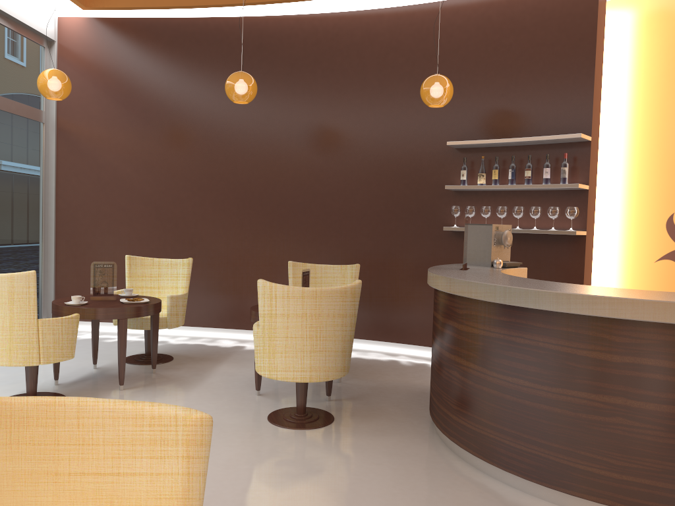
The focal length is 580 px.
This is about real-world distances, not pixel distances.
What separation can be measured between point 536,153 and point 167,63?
4385 millimetres

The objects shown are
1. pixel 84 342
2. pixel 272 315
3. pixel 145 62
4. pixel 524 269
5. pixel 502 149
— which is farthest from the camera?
pixel 145 62

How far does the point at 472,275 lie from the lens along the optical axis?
148 inches

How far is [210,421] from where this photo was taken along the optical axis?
1.13m

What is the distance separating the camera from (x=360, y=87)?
258 inches

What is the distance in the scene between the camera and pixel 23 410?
50.5 inches

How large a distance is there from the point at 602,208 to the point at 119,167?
18.2 feet

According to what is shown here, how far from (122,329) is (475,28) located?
14.8 ft

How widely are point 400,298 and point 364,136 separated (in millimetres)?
1866

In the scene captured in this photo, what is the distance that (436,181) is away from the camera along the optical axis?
627 cm

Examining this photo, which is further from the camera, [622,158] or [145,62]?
[145,62]

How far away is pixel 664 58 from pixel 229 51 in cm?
463

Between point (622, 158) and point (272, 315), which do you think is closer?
point (272, 315)

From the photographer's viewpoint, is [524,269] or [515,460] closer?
[515,460]

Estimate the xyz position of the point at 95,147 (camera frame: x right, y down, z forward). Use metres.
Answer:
(-2.95, -1.28, 7.12)

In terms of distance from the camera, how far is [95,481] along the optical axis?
1.27 metres

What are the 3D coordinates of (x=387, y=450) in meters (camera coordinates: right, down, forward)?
(0.31, 1.23, 3.63)

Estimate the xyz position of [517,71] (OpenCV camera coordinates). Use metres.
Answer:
(1.79, -1.80, 5.80)

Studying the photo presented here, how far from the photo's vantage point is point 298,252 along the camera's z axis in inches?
269

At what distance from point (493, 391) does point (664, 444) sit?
2.80ft

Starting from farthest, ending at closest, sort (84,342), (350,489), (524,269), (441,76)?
(84,342) → (441,76) → (524,269) → (350,489)

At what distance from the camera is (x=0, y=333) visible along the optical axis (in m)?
3.97

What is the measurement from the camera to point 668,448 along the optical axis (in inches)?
106
